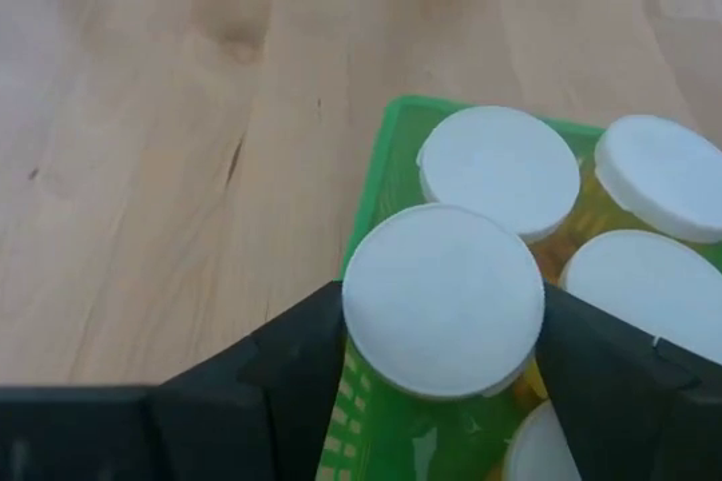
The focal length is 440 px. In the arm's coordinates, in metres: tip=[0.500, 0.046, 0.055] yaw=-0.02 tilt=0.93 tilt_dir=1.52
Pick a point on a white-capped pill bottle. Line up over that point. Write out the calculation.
White-capped pill bottle: pixel (443, 299)
Spot straight below the gripper: (437, 313)
Error right in the picture ≈ -0.001 m
Error up in the picture ≈ -0.004 m
Picture right, in the arm's axes = (cos(yaw), sin(yaw)) = (cos(-0.02), sin(-0.02)) = (1.000, -0.020)
Picture up, in the arm's axes = (-sin(yaw), cos(yaw)) = (0.020, 1.000)
Move = error right × picture right + error up × picture up = -0.001 × (1.000, -0.020) + (-0.004) × (0.020, 1.000) = (-0.001, -0.004) m
New position = tip + move = (0.500, 0.046) + (-0.001, -0.004) = (0.499, 0.042) m
Length of the move = √((-0.001)² + (-0.004)²) = 0.004 m
Lined up before moving (within 0.02 m)? 0.004 < 0.02, so yes
